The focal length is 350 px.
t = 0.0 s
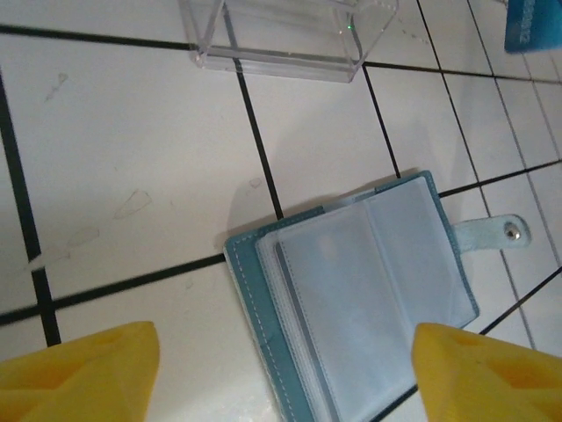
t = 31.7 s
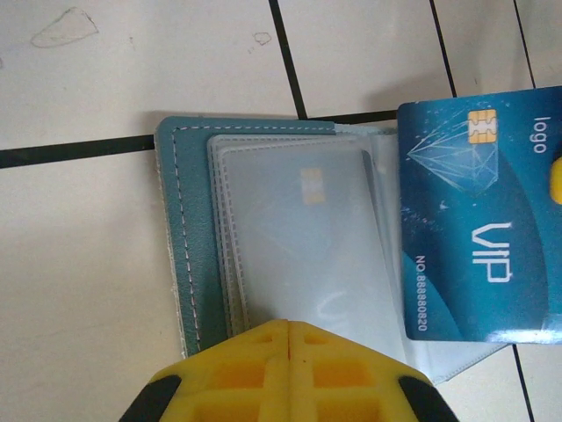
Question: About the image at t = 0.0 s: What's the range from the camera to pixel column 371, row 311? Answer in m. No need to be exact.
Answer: 0.18

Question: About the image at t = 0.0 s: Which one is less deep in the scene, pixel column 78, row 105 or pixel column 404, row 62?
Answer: pixel column 78, row 105

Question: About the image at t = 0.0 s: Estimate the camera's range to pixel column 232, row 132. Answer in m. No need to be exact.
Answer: 0.17

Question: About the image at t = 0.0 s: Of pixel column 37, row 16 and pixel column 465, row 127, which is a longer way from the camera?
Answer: pixel column 465, row 127

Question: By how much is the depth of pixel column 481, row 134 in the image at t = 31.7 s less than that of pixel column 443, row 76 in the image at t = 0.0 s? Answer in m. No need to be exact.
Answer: 0.18

